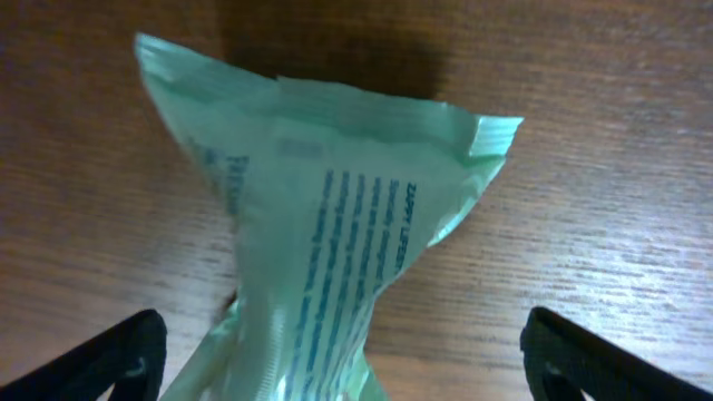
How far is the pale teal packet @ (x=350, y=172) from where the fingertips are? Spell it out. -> Forty-three millimetres
